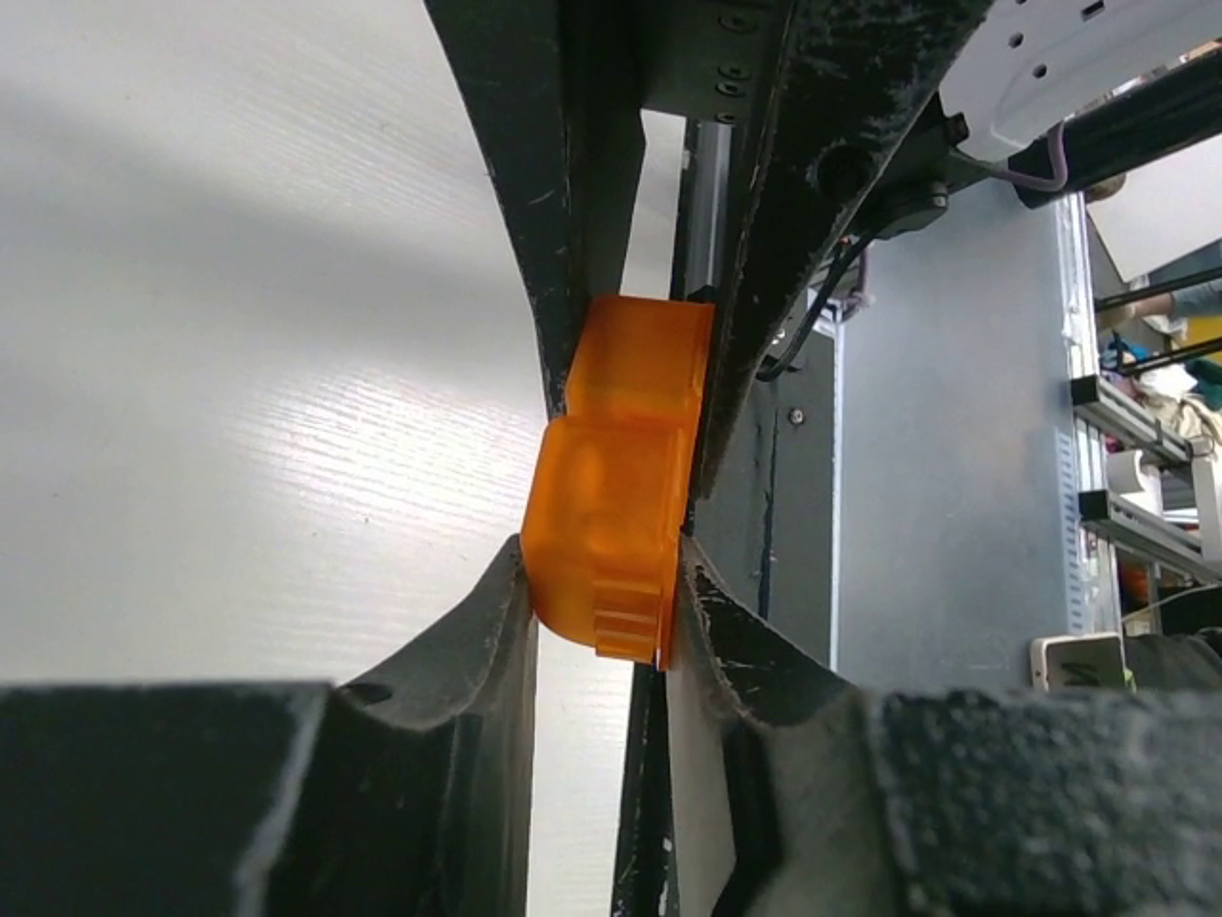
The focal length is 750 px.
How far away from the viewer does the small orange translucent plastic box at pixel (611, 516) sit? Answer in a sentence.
Along the camera's viewing axis, the small orange translucent plastic box at pixel (611, 516) is 11.7 cm out.
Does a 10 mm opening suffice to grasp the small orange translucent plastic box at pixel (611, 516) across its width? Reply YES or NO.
NO
